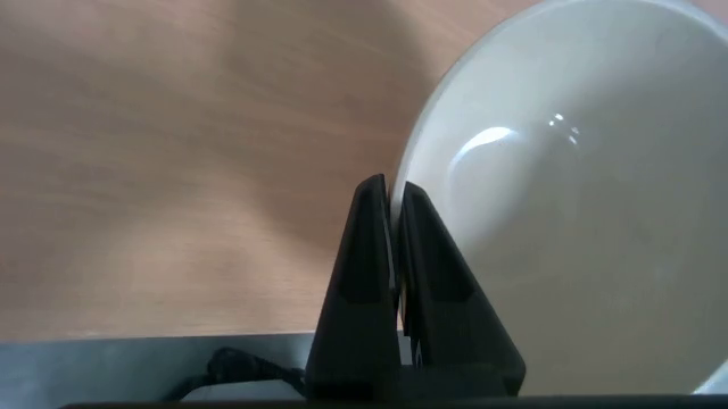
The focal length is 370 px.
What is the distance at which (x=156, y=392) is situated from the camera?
751 mm

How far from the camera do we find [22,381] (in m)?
0.648

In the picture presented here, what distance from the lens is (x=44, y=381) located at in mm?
664

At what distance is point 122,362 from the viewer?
2.368 feet

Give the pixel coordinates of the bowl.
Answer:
(570,205)

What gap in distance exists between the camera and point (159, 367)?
29.75 inches
